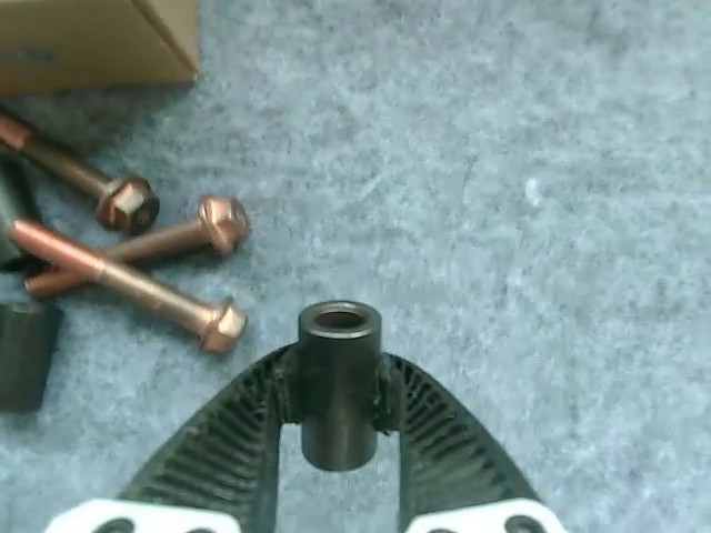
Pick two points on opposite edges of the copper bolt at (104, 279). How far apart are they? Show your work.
Real span ≈ 7.3 cm
Endpoints: (18, 246), (240, 332)
Span in the image = sqrt((240 - 18)^2 + (332 - 246)^2) = 238 px
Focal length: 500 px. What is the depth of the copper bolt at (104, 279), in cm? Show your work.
Distance = focal length * real span / span in the image = 500 * 7.3 / 238 = 15.3 cm
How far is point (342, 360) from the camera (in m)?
0.105
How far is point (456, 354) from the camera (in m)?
0.163
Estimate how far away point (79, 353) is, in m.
0.167
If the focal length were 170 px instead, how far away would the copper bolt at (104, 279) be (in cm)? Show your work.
Distance = focal length * real span / span in the image = 170 * 7.3 / 238 = 5.2 cm
